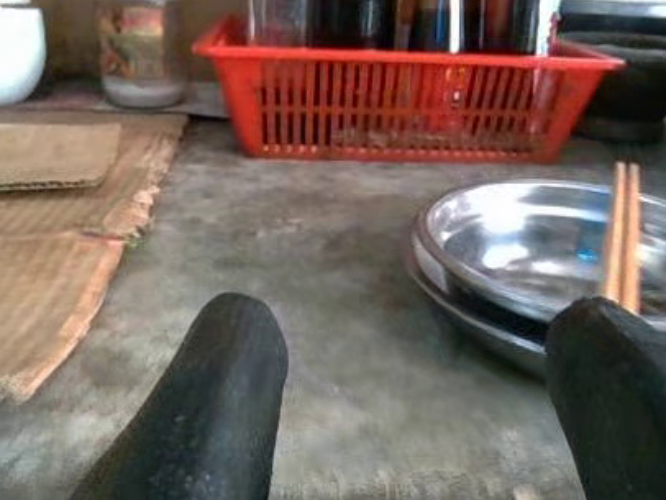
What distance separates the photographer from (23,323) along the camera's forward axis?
264mm

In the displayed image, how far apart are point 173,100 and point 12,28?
0.141 m

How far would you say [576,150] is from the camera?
57.9 cm

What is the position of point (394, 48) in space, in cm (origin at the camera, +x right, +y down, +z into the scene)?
(4.9, -15.9, 53.0)

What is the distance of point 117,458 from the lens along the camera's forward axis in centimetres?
6.6

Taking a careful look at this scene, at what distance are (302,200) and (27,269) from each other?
0.578 ft

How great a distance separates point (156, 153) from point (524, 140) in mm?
280

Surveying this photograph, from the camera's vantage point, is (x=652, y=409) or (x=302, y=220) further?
(x=302, y=220)

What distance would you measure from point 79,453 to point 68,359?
2.16 inches

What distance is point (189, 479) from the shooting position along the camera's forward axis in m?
0.061

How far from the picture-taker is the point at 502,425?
230mm

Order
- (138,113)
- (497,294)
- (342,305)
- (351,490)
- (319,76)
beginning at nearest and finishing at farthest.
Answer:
(351,490) < (497,294) < (342,305) < (319,76) < (138,113)

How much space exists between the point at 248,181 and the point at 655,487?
16.29 inches

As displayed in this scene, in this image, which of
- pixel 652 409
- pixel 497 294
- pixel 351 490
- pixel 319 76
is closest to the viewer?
pixel 652 409

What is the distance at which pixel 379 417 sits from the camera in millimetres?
233

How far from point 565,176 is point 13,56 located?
47.1 centimetres

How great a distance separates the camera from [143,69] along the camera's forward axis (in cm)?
60.3

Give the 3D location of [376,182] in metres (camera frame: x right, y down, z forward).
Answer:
(0.031, -0.047, 0.474)

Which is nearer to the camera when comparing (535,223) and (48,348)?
(48,348)

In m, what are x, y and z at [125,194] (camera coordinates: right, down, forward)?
(-0.121, -0.032, 0.396)

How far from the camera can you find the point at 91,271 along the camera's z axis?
12.21 inches

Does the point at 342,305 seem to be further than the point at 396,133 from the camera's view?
No

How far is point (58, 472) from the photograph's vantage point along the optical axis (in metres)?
0.201
